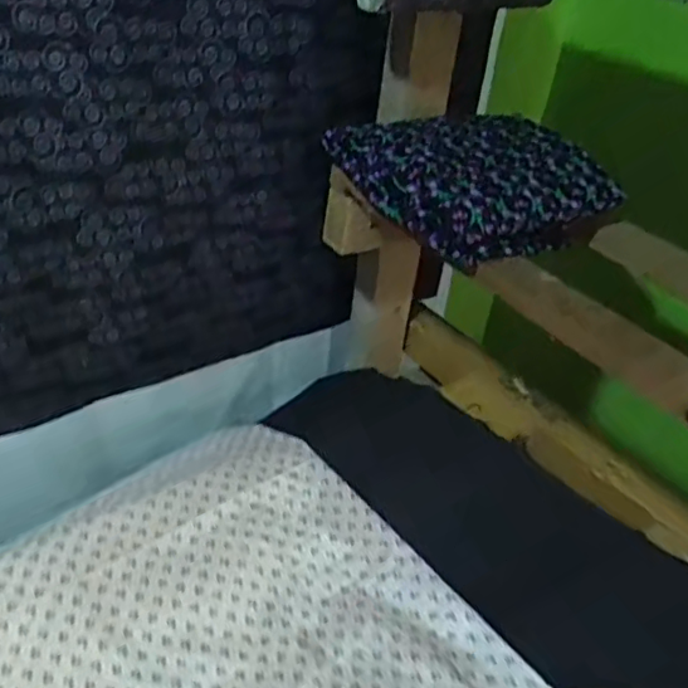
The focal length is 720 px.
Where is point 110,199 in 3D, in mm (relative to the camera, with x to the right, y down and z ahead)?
(-206, -127, 627)

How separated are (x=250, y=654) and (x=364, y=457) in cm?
30.8

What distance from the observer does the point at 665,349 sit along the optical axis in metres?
0.479

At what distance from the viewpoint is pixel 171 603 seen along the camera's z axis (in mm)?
527

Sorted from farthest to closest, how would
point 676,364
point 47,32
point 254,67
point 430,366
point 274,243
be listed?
point 430,366
point 274,243
point 254,67
point 47,32
point 676,364

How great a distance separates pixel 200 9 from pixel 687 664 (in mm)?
677

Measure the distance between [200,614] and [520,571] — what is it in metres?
0.328

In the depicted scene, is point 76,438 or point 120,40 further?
point 76,438

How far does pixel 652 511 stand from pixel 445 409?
209 mm

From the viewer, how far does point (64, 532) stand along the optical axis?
0.549 m

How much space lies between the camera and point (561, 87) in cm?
99.4

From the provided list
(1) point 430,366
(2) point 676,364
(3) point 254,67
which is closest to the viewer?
(2) point 676,364

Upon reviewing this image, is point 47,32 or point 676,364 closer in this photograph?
point 676,364

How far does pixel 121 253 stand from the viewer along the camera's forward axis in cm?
66.3

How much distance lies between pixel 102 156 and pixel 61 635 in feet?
1.240

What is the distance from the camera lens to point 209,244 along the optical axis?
0.717 metres

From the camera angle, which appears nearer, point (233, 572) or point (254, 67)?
point (233, 572)

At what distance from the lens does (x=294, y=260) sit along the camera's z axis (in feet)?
2.597

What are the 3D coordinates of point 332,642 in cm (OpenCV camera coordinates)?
(-0.8, 21.8, 52.6)

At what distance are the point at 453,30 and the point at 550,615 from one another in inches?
21.62

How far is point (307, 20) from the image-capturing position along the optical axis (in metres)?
0.645

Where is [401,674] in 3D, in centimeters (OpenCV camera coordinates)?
(4.0, 23.1, 50.3)

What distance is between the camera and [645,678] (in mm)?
638
